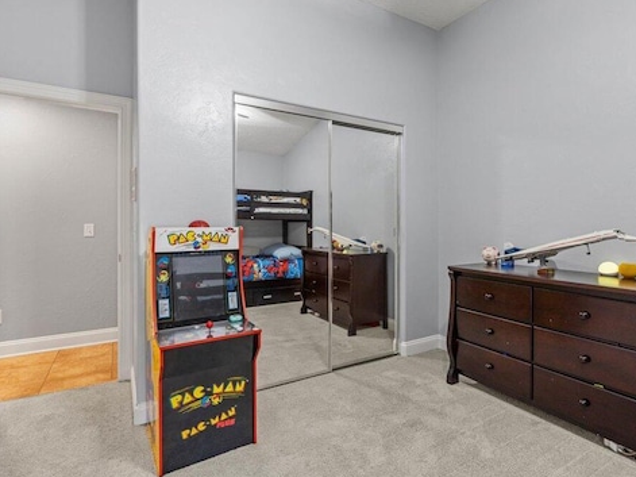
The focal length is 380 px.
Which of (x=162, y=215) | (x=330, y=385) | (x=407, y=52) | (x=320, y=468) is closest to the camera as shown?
(x=320, y=468)

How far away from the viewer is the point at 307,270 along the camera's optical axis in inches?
121

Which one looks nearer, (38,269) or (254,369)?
(254,369)

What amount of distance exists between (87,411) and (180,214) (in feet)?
4.61

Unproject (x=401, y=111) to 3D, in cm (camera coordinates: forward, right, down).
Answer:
(335, 76, -115)

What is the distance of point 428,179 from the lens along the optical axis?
139 inches

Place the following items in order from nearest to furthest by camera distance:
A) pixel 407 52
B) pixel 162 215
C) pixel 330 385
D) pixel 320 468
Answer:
pixel 320 468
pixel 162 215
pixel 330 385
pixel 407 52

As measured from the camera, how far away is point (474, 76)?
10.5 feet

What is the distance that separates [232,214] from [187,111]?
72 cm

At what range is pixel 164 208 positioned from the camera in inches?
92.7

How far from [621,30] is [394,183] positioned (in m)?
1.81

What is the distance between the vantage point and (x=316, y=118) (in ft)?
9.70

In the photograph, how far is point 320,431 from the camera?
218 centimetres

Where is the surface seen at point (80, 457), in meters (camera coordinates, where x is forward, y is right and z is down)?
(1.97, -1.22, 1.12)

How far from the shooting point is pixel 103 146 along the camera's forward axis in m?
3.85

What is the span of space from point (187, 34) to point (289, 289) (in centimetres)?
194

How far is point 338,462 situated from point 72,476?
1.27 meters

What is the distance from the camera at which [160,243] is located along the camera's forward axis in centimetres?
204

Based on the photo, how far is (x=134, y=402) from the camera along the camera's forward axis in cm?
245

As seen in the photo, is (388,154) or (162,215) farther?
(388,154)

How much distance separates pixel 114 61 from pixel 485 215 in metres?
3.16

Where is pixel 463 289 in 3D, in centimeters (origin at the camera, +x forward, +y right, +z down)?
(271, 106, 37)
